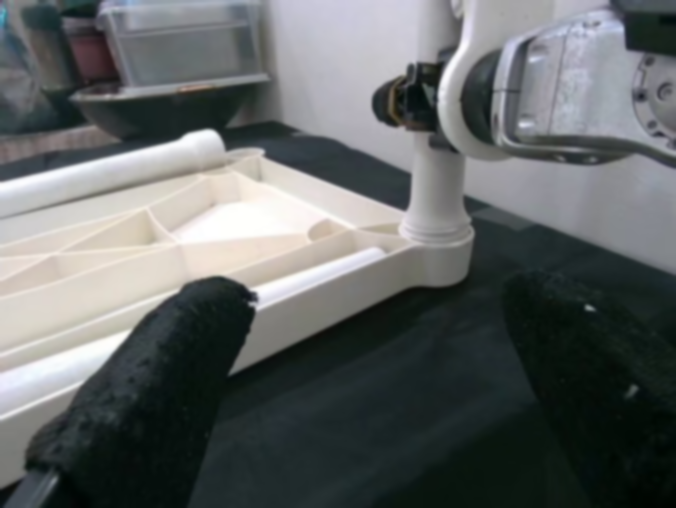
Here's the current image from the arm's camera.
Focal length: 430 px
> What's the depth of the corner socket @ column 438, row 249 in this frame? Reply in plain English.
Depth: 0.300 metres.
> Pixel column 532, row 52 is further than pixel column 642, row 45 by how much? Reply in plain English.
Looks like 0.040 metres.
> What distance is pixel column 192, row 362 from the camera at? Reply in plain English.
The depth is 0.071 metres.
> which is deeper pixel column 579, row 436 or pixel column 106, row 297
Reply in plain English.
Pixel column 106, row 297 is farther.
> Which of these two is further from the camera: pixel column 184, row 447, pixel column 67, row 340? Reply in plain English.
pixel column 67, row 340
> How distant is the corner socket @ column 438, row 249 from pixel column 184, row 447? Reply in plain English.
About 0.251 metres apart.
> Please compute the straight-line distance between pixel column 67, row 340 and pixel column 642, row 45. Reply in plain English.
About 0.281 metres.
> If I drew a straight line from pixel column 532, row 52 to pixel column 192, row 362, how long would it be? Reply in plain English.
Estimated: 0.184 metres.
